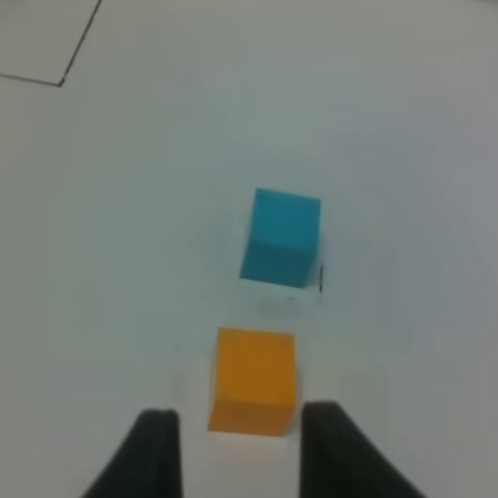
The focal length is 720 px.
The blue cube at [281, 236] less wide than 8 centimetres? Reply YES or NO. YES.
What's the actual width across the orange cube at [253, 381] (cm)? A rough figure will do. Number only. 4
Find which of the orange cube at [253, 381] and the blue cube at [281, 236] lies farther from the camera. blue cube
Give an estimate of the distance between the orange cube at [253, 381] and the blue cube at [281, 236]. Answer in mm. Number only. 97
